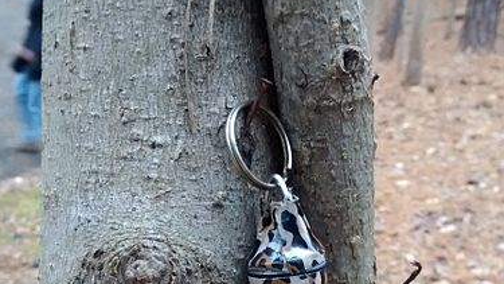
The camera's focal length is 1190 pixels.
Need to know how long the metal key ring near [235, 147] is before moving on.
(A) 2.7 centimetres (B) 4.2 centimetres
A

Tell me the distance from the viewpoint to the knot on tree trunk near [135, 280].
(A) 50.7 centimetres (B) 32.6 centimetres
B

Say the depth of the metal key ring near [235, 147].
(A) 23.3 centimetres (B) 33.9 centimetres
B

